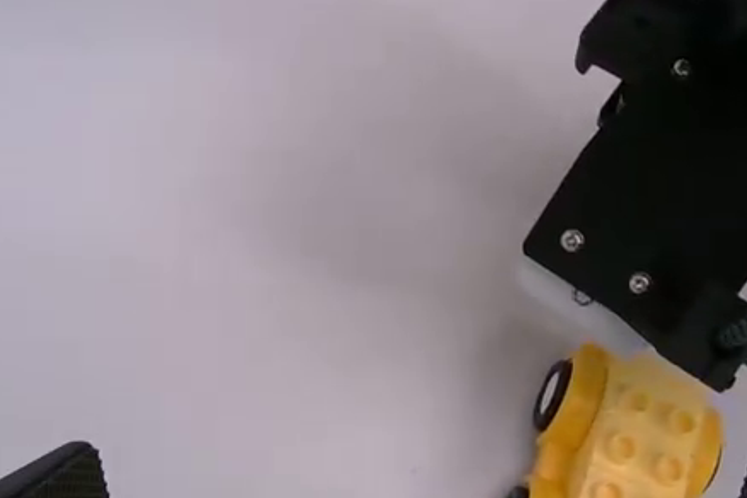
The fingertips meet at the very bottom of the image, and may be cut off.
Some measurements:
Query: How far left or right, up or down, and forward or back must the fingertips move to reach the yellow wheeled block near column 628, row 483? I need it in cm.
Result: right: 6.3 cm, then down: 8.8 cm, then forward: 8.2 cm
